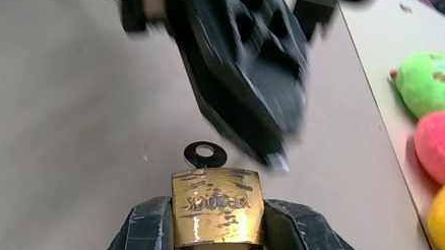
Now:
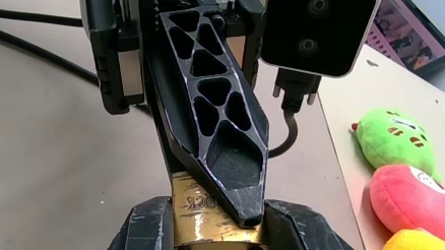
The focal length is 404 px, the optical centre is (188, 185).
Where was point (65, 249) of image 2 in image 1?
[111, 206]
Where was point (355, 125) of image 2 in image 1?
[394, 73]
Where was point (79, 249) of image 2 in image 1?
[125, 206]
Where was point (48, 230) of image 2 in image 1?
[91, 187]
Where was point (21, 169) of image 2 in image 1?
[58, 124]
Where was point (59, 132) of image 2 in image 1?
[92, 85]
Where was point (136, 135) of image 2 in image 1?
[172, 87]
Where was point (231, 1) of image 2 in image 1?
out of view
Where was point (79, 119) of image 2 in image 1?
[112, 71]
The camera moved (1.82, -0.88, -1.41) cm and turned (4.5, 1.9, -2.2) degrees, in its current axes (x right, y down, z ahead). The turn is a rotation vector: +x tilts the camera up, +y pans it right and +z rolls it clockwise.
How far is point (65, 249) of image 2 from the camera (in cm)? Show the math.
Same point in image 1: (111, 206)
Lens distortion: small
Corrected for the turn = (111, 206) rotated by (-4.5, -1.9, 2.2) degrees = (95, 235)
Parallax in x = 95 - 65 = 30 px
Pixels from centre = 95 - 188 = -93 px
Depth = (focal length × move right - pixels from centre × move ahead) / parallax = (404 × 1.82 - (-93) × (-1.41)) / 30 = (735.28 - 131.13) / 30 = 604.15 / 30 = 20.1 cm
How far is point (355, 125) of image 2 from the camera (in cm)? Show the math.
Same point in image 1: (394, 73)
Lens distortion: small
Corrected for the turn = (394, 73) rotated by (-4.5, -1.9, 2.2) degrees = (377, 115)
Parallax in x = 377 - 355 = 22 px
Pixels from centre = 377 - 188 = 189 px
Depth = (focal length × move right - pixels from centre × move ahead) / parallax = (404 × 1.82 - 189 × (-1.41)) / 22 = (735.28 - (-266.49)) / 22 = 1001.77 / 22 = 45.5 cm
